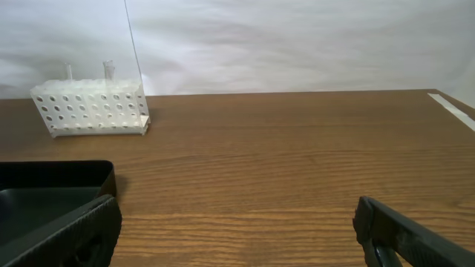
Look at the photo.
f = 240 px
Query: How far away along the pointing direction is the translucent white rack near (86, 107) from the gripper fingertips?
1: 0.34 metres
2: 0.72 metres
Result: 1
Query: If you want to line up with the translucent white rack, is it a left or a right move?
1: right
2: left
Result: 2
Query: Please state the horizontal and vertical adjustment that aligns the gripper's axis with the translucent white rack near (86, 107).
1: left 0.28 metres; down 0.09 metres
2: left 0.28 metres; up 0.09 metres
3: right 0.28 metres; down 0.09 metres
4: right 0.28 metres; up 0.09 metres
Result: 1
